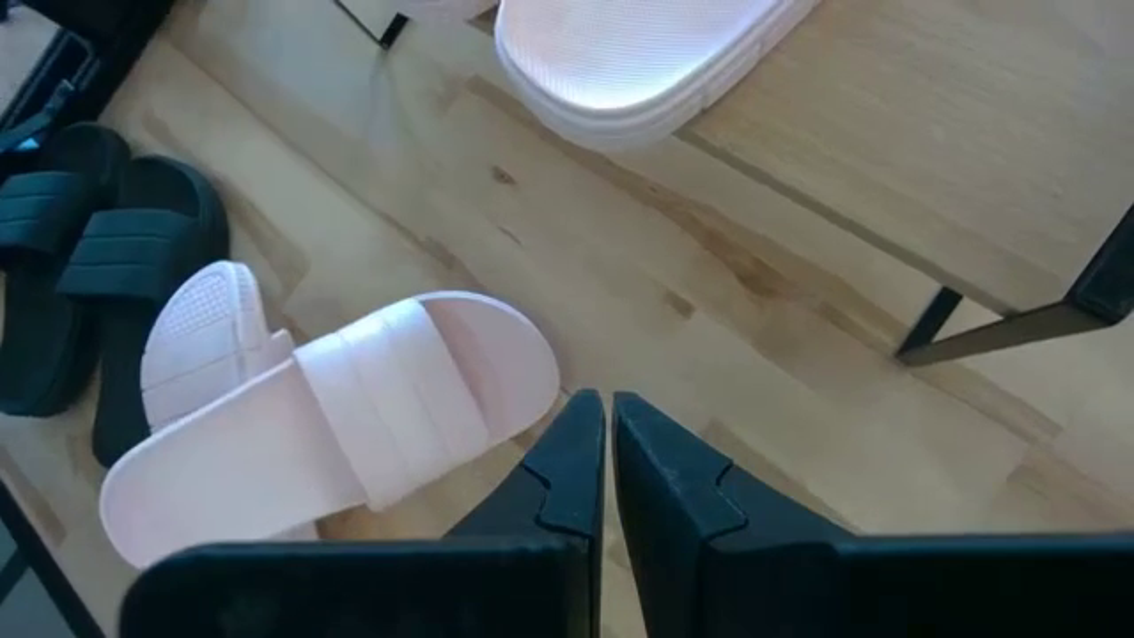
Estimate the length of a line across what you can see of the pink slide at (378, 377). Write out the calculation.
Physical size ≈ 21.3 cm
Endpoints: (159, 428), (544, 339)
Size in the image = √((544 − 159)² + (428 − 339)²) = 395 px
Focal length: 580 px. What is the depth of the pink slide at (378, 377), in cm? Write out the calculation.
Depth = focal length × physical size / size in the image = 580 × 21.3 / 395 = 31.3 cm
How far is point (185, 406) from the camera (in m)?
0.356
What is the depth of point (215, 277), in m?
0.364
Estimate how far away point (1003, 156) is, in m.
0.173
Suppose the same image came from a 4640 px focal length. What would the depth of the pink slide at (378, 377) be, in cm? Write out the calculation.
Depth = focal length × physical size / size in the image = 4640 × 21.3 / 395 = 250.2 cm
